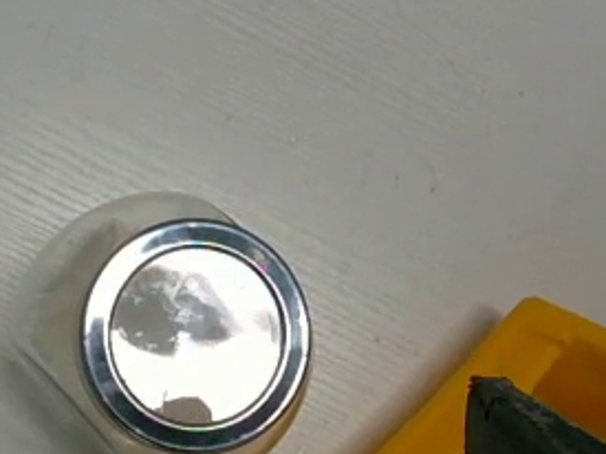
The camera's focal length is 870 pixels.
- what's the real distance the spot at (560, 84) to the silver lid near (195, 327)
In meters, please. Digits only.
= 0.255
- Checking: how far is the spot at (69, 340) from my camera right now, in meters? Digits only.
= 0.245
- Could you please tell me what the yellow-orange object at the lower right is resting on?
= A whitish wood-grain surface
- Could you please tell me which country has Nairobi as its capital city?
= Kenya
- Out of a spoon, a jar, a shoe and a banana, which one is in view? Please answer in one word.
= Jar
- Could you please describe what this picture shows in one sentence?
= A clear container with a shiny round silver lid stands on a whitish wood-grain surface, with part of a yellow-orange object and something dark at the lower right.
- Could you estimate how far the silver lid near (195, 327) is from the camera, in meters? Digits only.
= 0.247
